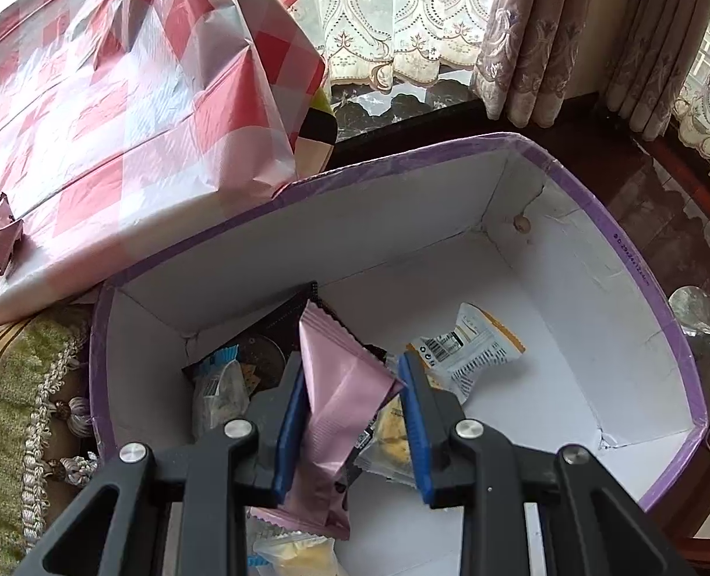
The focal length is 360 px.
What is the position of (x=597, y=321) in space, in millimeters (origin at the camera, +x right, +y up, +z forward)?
(175, -26, 216)

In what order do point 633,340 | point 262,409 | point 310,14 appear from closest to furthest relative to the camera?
point 262,409, point 633,340, point 310,14

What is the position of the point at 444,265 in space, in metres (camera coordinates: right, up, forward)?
(0.077, 0.020, 0.303)

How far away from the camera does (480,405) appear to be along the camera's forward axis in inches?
9.83

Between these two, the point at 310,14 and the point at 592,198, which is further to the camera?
the point at 310,14

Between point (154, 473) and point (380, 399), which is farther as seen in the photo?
point (380, 399)

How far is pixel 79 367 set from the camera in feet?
0.504

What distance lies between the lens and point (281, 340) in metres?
0.263

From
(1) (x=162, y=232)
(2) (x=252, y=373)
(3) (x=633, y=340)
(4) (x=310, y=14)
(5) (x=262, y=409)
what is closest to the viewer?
(5) (x=262, y=409)

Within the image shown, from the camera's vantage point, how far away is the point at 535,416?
0.793ft

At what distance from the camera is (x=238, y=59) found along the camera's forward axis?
180 mm

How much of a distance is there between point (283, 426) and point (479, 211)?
26.2 centimetres

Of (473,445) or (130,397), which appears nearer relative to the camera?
(473,445)

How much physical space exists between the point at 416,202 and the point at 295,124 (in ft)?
0.864

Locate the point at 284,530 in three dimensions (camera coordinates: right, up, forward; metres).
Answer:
(-0.042, -0.146, 0.175)

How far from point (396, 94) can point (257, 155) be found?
993mm

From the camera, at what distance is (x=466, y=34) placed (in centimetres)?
86.4

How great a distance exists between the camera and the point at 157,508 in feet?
0.207

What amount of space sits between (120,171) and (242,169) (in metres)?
0.091

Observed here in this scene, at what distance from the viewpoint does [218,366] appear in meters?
0.214

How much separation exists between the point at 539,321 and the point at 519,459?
0.769ft

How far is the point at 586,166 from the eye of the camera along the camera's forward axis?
1.079 m
